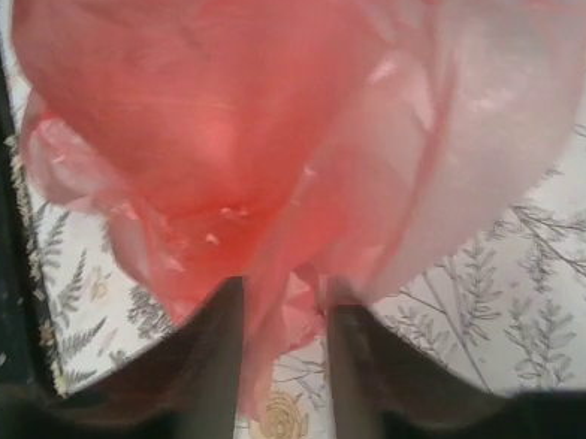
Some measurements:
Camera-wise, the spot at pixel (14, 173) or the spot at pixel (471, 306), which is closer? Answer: Of the spot at pixel (14, 173) and the spot at pixel (471, 306), the one in front from the camera's view is the spot at pixel (471, 306).
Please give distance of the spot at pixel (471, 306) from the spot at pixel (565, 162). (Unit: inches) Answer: The distance from the spot at pixel (471, 306) to the spot at pixel (565, 162) is 2.7 in.
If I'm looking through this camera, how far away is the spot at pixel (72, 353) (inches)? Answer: The image puts the spot at pixel (72, 353) at a depth of 12.6 in.
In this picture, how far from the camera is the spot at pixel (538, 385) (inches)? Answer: The range from the camera to the spot at pixel (538, 385) is 8.5 in.
